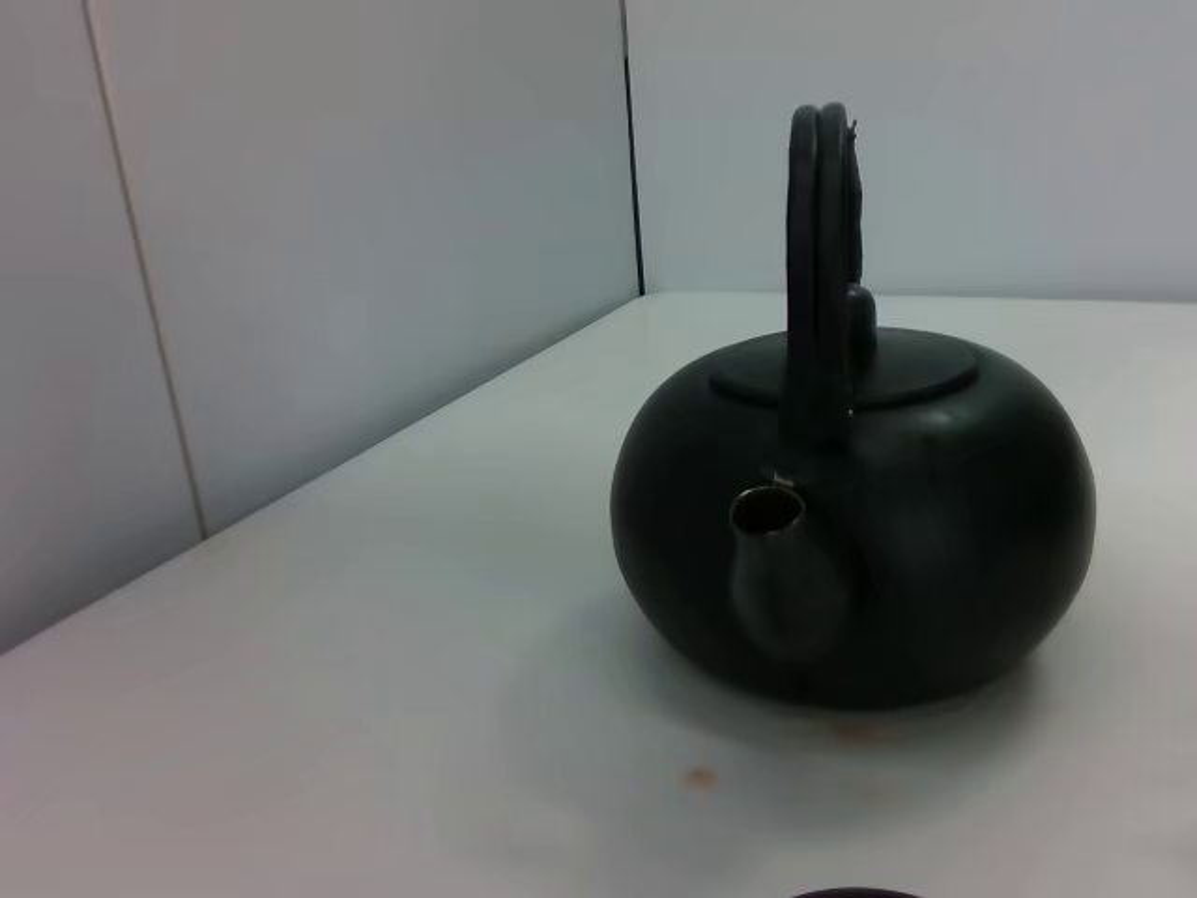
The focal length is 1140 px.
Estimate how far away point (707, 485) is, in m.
0.299
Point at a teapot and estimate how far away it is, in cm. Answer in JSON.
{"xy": [879, 534], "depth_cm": 27.8}
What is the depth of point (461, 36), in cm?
59.8
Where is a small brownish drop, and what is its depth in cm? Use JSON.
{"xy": [696, 775], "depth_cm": 29.8}
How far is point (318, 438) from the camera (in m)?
0.541
